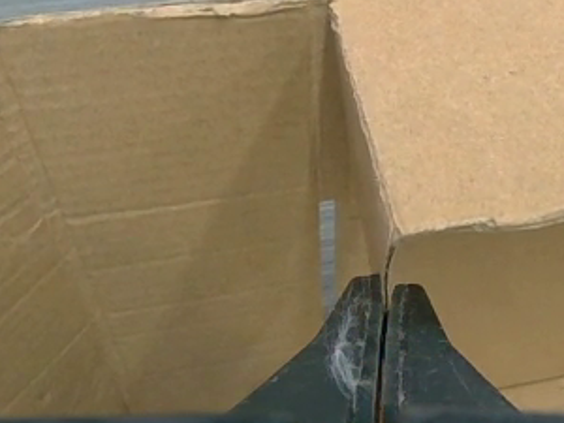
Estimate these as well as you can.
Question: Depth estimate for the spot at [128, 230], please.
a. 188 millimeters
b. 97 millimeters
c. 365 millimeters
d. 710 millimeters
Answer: a.

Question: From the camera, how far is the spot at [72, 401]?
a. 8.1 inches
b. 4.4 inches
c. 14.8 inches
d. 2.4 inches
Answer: a.

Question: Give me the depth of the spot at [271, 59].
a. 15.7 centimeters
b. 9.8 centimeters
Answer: a.

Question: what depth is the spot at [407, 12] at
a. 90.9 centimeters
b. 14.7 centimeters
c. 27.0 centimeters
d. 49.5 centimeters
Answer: b.

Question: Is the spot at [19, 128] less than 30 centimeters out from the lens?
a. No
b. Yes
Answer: b.

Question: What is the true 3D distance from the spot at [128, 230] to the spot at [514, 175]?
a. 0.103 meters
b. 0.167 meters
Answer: a.

